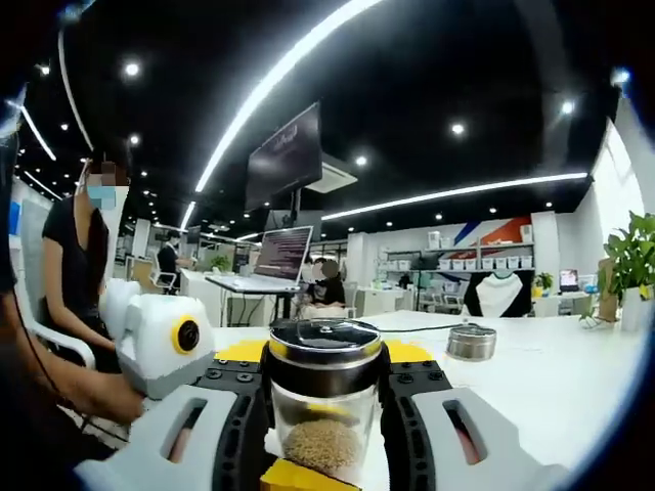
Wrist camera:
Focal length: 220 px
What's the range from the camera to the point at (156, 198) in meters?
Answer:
4.77
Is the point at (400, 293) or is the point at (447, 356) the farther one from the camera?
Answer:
point at (400, 293)
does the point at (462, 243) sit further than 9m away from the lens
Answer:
no
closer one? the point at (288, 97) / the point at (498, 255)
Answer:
point at (288, 97)
